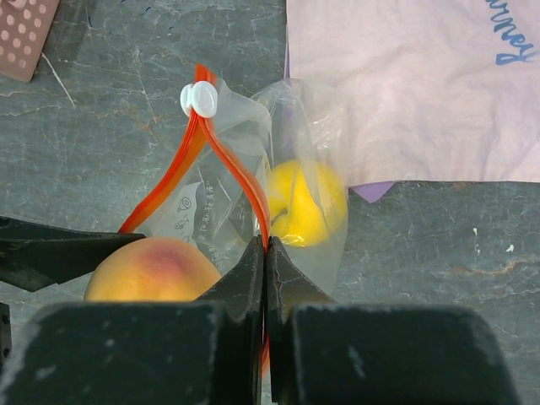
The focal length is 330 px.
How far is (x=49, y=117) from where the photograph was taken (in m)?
0.35

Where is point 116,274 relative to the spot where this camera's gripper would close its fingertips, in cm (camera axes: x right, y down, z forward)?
(-7.7, 2.0, 1.9)

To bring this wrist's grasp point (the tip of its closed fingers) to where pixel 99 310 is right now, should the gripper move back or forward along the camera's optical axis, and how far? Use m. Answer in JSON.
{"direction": "back", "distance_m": 0.116}

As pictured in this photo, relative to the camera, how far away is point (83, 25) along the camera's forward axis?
1.151 ft

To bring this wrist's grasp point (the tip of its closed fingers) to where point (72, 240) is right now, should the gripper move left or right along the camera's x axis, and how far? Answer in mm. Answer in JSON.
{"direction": "left", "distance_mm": 107}

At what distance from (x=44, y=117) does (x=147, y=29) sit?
0.478 feet

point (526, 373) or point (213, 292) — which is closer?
point (213, 292)

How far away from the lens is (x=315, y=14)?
0.35 metres

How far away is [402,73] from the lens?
13.77 inches

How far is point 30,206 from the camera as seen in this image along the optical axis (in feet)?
1.16

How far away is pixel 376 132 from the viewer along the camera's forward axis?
0.36 metres

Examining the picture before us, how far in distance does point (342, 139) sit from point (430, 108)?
10.1 centimetres

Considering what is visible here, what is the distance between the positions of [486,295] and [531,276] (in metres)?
0.06

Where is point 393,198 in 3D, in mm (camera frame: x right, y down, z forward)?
(139, -5, 369)

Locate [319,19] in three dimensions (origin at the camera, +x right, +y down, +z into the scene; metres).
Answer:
(0.053, -0.195, 0.347)

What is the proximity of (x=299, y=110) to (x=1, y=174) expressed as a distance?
1.072 ft

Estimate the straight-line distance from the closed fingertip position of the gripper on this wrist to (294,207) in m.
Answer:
0.17

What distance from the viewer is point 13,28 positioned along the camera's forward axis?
0.985 feet

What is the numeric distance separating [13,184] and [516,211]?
0.56 m

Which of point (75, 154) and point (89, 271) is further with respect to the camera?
point (75, 154)

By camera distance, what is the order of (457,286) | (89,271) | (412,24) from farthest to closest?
(457,286), (412,24), (89,271)

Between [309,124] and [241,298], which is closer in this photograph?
[241,298]

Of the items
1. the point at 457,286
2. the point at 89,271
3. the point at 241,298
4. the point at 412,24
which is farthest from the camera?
the point at 457,286

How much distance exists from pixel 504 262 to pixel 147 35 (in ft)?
1.56

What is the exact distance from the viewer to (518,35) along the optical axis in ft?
1.13

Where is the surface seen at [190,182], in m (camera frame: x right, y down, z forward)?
(-0.085, -0.022, 0.353)

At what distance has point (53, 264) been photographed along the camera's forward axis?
189 mm
